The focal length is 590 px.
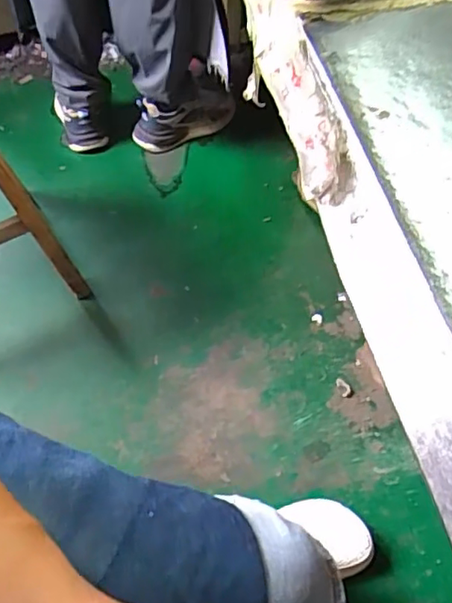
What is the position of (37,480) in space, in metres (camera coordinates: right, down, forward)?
(-0.128, 0.121, 0.400)

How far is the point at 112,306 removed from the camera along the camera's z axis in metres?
1.151

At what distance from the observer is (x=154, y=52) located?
1.205m

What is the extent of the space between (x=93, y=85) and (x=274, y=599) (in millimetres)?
1199

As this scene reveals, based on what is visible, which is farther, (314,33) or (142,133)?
(142,133)

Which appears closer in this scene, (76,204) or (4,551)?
(4,551)

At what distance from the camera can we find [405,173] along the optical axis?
1.315 feet

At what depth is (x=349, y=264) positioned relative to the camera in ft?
1.271

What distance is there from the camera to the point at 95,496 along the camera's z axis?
0.411 m

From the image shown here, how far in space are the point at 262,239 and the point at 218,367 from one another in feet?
1.042

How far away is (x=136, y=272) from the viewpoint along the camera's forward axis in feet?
3.959

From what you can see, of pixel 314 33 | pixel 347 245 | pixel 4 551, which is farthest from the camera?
pixel 314 33

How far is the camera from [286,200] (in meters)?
1.365

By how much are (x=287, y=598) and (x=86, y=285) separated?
82.7 cm

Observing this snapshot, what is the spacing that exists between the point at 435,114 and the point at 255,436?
69.3cm

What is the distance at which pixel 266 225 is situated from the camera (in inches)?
50.57

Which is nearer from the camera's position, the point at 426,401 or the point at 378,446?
the point at 426,401

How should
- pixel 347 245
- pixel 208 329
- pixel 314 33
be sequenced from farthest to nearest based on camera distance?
1. pixel 208 329
2. pixel 314 33
3. pixel 347 245

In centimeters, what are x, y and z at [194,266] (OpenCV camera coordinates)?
(-6.5, -7.2, 120.4)

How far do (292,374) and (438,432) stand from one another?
78.5cm

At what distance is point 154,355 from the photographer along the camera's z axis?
1102 millimetres

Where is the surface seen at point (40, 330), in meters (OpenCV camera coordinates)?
(-0.355, 0.056, 1.120)

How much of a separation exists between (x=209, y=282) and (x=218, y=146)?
0.460 metres
